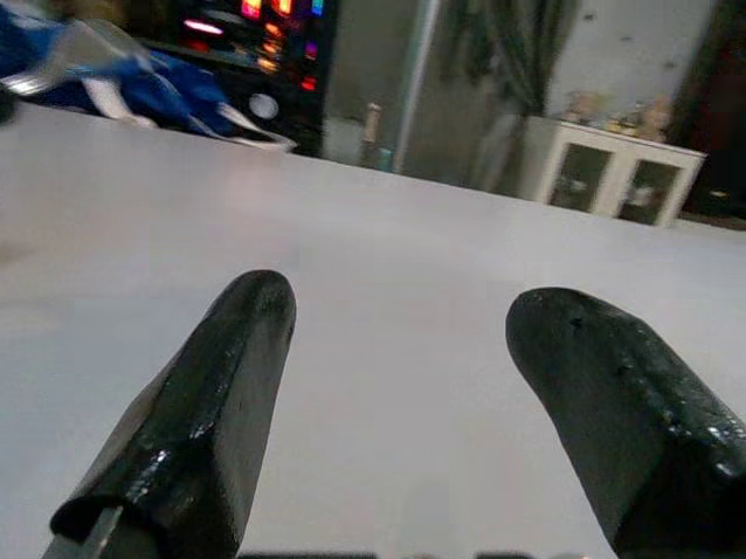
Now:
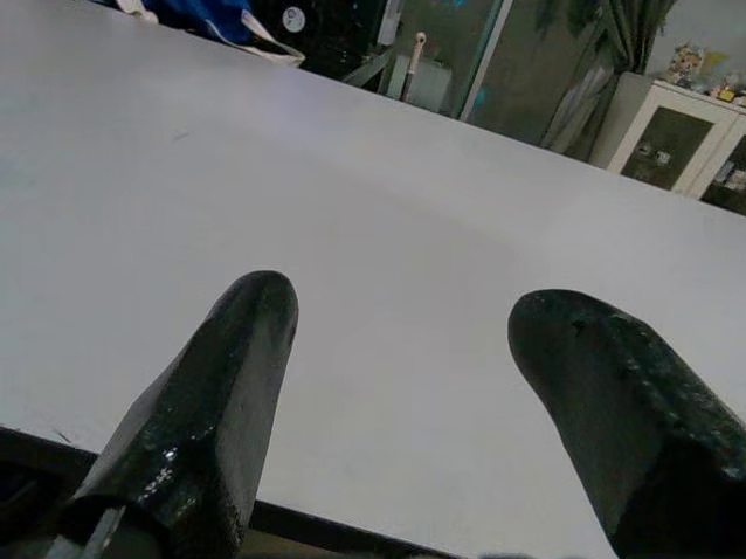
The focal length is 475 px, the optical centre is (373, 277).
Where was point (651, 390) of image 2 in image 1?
on the gripper
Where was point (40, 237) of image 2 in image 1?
[344, 391]
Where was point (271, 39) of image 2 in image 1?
[254, 127]
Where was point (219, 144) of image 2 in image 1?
[341, 254]
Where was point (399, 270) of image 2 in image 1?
hidden
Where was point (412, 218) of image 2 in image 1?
hidden
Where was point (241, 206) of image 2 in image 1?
[426, 317]
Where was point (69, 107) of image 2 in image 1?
[200, 240]
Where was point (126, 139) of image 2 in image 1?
[276, 266]
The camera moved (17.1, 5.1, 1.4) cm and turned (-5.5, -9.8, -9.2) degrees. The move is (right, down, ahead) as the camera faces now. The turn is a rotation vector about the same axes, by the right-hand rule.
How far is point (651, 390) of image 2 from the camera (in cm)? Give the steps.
In image 1: it moves with the camera, so can't triangulate
Depth ≈ 6.5 cm
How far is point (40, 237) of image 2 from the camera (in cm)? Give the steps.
In image 1: (344, 391)
Lens distortion: small
With the camera's turn undone = (344, 391) rotated by (5.5, 9.8, 9.2) degrees = (411, 344)
Parallax in x = 411 − 40 = 371 px
Pixels from centre = 411 − 373 = 38 px
Depth = (focal length × move right − pixels from centre × move ahead) ÷ parallax = (475 × 17.1 − 38 × 1.4) ÷ 371 = (8122.5 − 53.2) ÷ 371 = 8069.3 ÷ 371 = 21.8 cm
